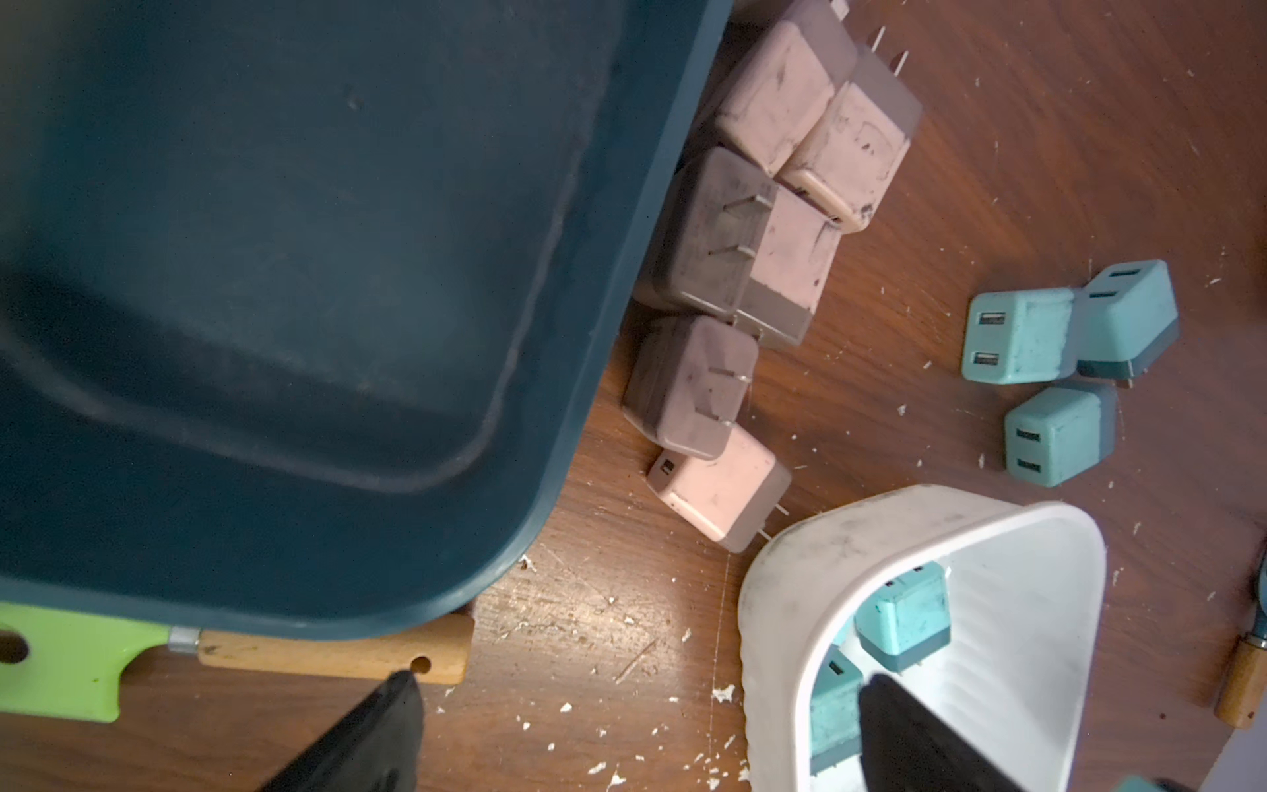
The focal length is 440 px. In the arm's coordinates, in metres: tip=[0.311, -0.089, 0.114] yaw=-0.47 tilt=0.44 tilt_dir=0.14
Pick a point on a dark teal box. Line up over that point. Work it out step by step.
Dark teal box: pixel (273, 275)
Spot straight below the gripper: (551, 495)
Error right in the picture ≈ -0.082 m
Error up in the picture ≈ 0.080 m
Picture right, in the arm's axes = (cos(yaw), sin(yaw)) = (cos(-0.47), sin(-0.47)) = (0.892, -0.453)
Picture up, in the arm's axes = (-sin(yaw), cos(yaw)) = (0.453, 0.892)
Move = error right * picture right + error up * picture up = -0.082 * (0.892, -0.453) + 0.080 * (0.453, 0.892) = (-0.037, 0.109) m
New position = tip + move = (0.311, -0.089) + (-0.037, 0.109) = (0.274, 0.020) m
Distance to move = sqrt((-0.037)^2 + 0.109^2) = 0.115 m
Lined up before the move (within 0.02 m)? 0.115 >= 0.02, so no
